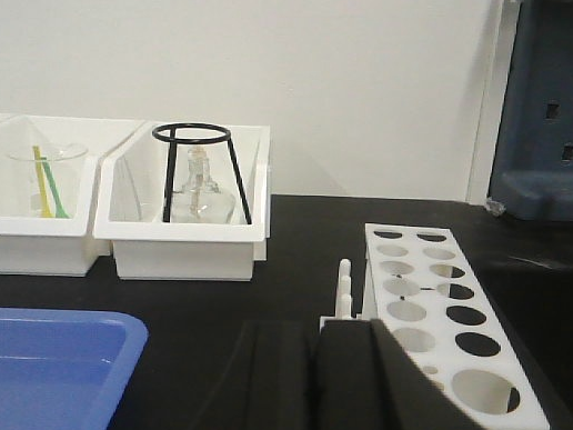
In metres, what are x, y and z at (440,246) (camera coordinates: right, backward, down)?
(0.117, -0.411, 0.024)

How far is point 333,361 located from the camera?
9.7cm

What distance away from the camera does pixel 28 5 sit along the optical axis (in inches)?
28.56

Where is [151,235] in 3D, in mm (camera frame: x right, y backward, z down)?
(-122, -505, 18)

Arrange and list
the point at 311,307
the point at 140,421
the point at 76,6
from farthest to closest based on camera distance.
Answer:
the point at 76,6 > the point at 311,307 > the point at 140,421

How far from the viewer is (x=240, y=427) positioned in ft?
0.263

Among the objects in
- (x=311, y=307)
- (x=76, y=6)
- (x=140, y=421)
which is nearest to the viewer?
(x=140, y=421)

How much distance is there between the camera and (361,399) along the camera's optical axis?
8.7cm

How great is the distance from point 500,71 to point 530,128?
8.8 cm

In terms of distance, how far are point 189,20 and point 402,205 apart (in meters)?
0.383

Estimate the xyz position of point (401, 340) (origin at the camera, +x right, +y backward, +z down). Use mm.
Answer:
(63, -299, 69)

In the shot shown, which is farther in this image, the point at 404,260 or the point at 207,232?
the point at 207,232

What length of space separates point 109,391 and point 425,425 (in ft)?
1.010

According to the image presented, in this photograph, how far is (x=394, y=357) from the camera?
0.098 metres

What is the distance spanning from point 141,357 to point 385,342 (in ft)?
1.199

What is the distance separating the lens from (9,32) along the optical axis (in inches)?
29.06

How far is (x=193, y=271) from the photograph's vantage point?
541mm

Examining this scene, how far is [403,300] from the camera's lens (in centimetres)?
33.4

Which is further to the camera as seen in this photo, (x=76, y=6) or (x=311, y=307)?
(x=76, y=6)

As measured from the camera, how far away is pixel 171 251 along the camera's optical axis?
0.530 metres

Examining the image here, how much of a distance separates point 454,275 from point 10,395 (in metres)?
0.316

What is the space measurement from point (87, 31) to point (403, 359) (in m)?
0.746

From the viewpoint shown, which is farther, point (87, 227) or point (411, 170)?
point (411, 170)
